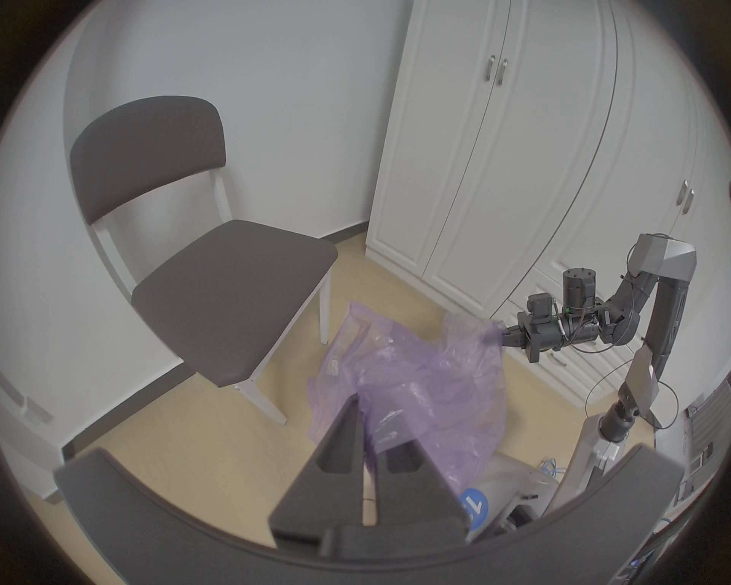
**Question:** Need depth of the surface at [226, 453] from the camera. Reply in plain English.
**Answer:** About 41.8cm from the camera.

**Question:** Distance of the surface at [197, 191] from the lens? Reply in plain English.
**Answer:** It's roughly 49.6cm from the lens.

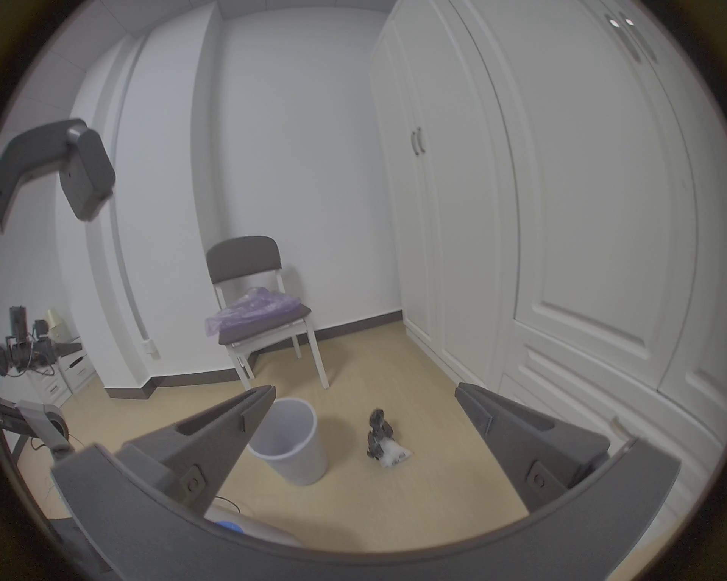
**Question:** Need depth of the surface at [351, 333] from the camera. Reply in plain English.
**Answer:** About 144.0cm from the camera.

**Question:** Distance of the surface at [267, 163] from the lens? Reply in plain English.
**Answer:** It's roughly 102.1cm from the lens.

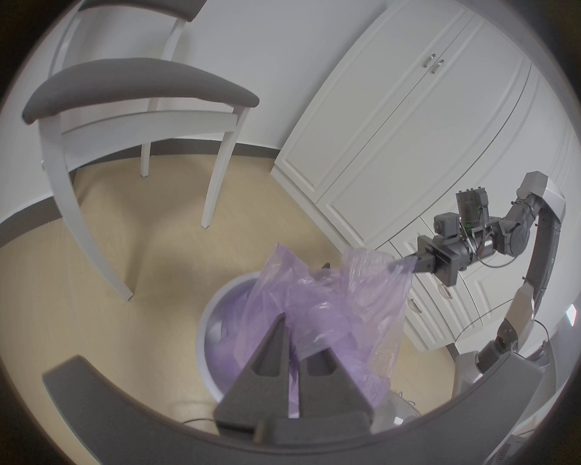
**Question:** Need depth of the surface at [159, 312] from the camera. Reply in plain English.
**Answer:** About 29.2cm from the camera.

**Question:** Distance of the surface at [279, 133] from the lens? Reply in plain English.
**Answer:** It's roughly 103.4cm from the lens.

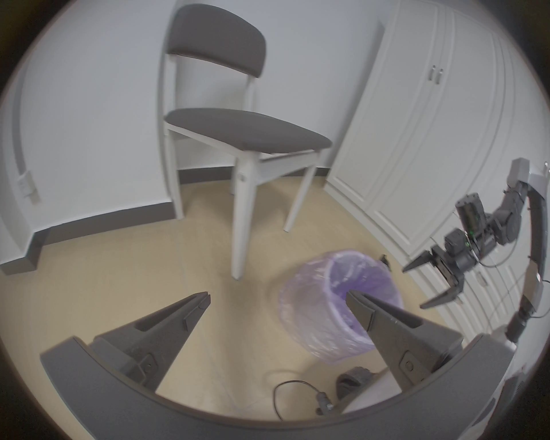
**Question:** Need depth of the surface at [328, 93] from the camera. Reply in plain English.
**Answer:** About 79.6cm from the camera.

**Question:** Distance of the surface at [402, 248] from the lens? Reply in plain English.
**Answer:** It's roughly 72.0cm from the lens.

